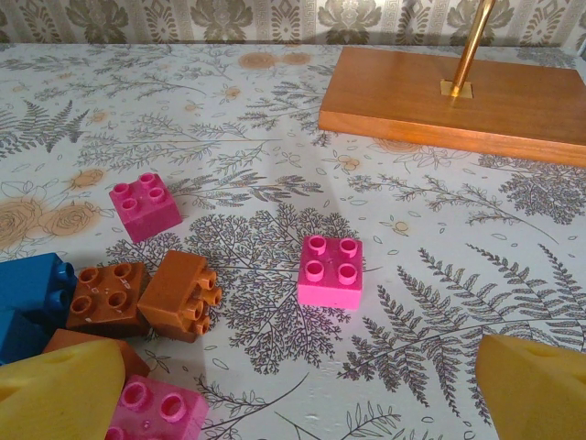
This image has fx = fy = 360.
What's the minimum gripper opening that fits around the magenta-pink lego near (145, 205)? Best guess: 31 mm.
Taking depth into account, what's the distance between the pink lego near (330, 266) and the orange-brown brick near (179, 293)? Around 73 mm, point to point.
